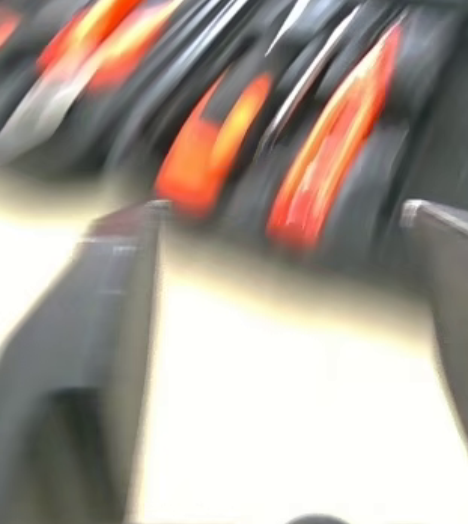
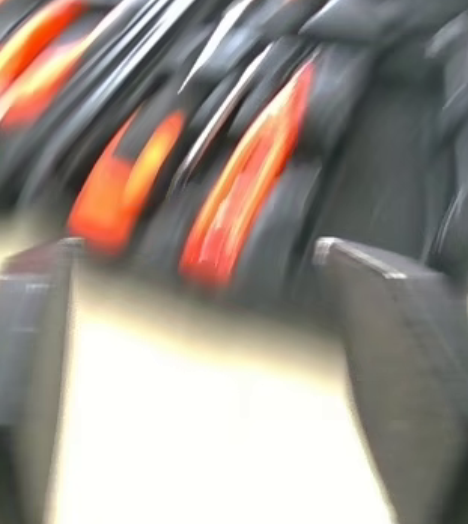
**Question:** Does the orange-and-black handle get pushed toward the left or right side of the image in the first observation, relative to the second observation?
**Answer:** right

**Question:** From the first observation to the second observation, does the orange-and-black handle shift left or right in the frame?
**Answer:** left

